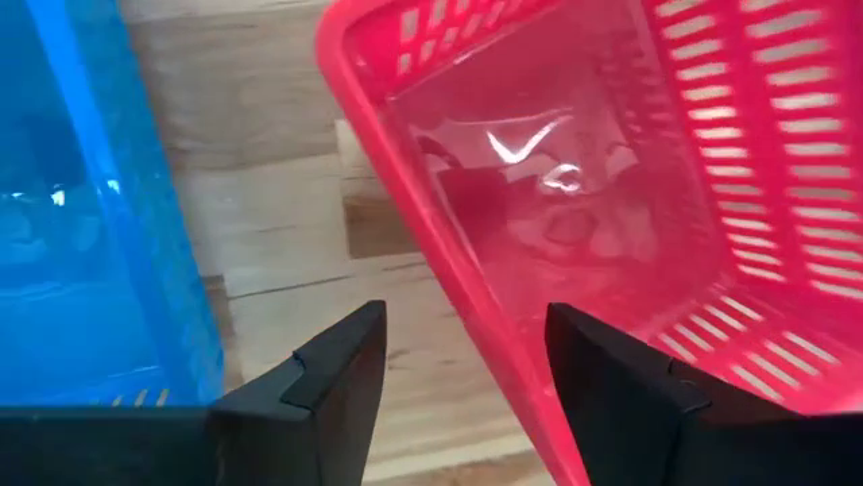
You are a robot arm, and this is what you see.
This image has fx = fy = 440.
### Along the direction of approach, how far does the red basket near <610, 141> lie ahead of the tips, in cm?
6.2 cm.

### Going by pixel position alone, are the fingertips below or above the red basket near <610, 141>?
Below.

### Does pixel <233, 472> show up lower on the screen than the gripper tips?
Yes.

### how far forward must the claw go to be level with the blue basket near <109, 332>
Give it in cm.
2.9 cm.

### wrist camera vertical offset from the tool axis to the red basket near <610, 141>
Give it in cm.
3.8 cm up.

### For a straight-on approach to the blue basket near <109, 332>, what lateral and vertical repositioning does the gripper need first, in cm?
11.9 cm to the left, 2.1 cm down.

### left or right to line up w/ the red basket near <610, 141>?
Right.

